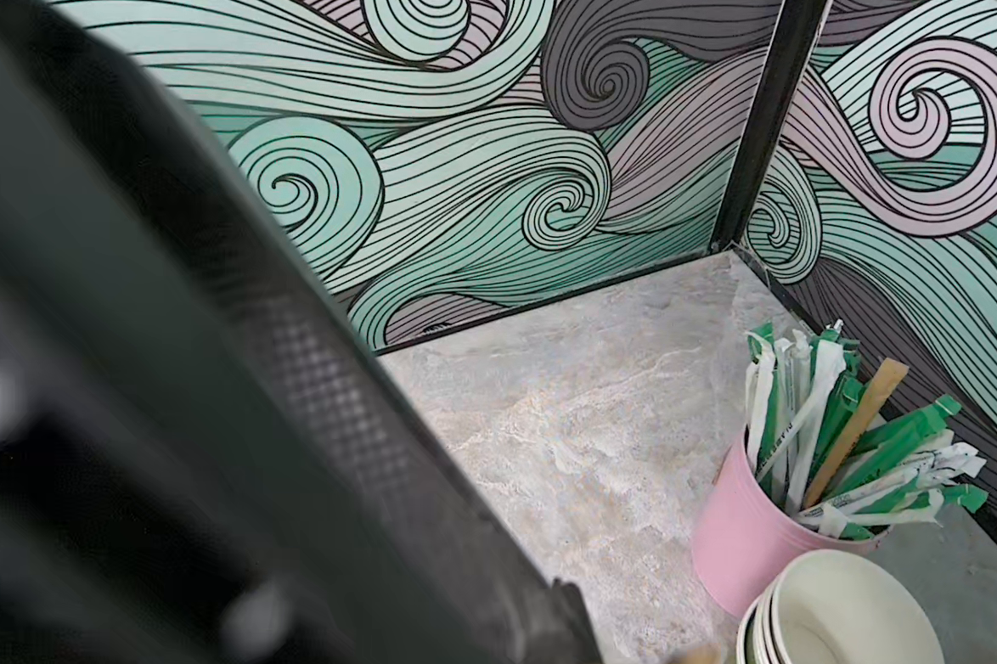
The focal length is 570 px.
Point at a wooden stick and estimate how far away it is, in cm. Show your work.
Location: (893, 368)
Endpoints: (806, 495), (899, 362)
Span in pixels = √((899 − 806)² + (495 − 362)²) = 162 px
Physical span ≈ 11.2 cm
Depth = focal length × physical span ÷ span in pixels = 570 × 11.2 ÷ 162 = 39.4 cm
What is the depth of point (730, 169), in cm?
74.5
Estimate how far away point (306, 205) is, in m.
0.55
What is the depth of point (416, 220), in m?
0.61
